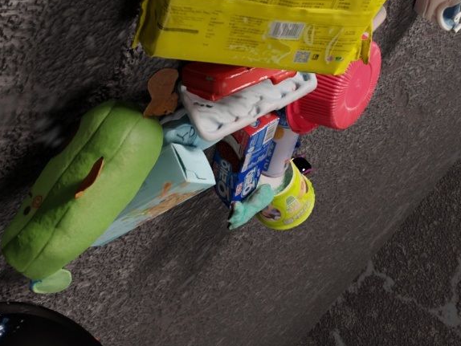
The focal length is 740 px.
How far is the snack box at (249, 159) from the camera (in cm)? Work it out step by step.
Opposite edges: (274, 112), (226, 206)
Real size ~ 15.3 cm
Size in the image = sqrt((274 - 226)**2 + (206 - 112)**2) = 106 px
Distance = focal length * real size / size in the image = 740 * 15.3 / 106 = 106.8 cm
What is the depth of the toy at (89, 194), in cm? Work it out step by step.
Opposite edges: (175, 69), (21, 274)
Real size ~ 25.5 cm
Size in the image = sqrt((175 - 21)**2 + (274 - 69)**2) = 256 px
Distance = focal length * real size / size in the image = 740 * 25.5 / 256 = 73.7 cm
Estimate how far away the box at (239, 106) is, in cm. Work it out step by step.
Opposite edges: (180, 73), (317, 84)
Real size ~ 16.4 cm
Size in the image = sqrt((317 - 180)**2 + (84 - 73)**2) = 137 px
Distance = focal length * real size / size in the image = 740 * 16.4 / 137 = 88.6 cm
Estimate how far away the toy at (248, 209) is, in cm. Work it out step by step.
Opposite edges: (227, 221), (274, 190)
Real size ~ 8.6 cm
Size in the image = sqrt((274 - 227)**2 + (221 - 190)**2) = 56 px
Distance = focal length * real size / size in the image = 740 * 8.6 / 56 = 113.6 cm
